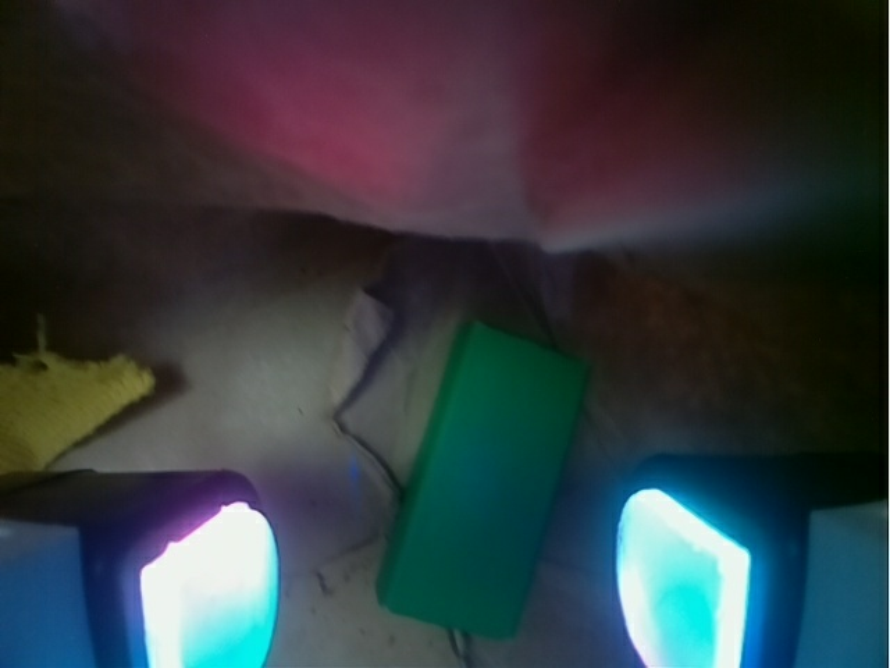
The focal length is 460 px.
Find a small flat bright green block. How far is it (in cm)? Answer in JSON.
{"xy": [486, 480], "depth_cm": 9.7}
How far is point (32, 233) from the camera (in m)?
0.106
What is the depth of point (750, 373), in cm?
11.5
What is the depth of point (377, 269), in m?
0.113
